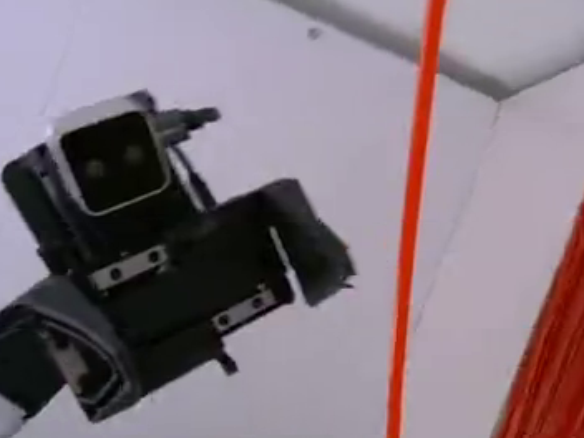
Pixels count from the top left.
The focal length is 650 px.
Depth-wise, point (34, 231) or point (536, 332): which comes first?
Point (34, 231)
the depth at point (447, 384)?
Approximately 77 centimeters
Where along the depth axis is point (243, 309), counting from the camera?
Approximately 35 centimeters
Along the viewing direction, how far away is point (20, 10)?
Approximately 96 centimeters
Estimate the distance from the camera to point (131, 370).
Approximately 25 centimeters
What's the range from the camera to point (83, 340)?
Approximately 29 centimeters
Point (131, 370) from point (447, 384), distance?
Approximately 59 centimeters
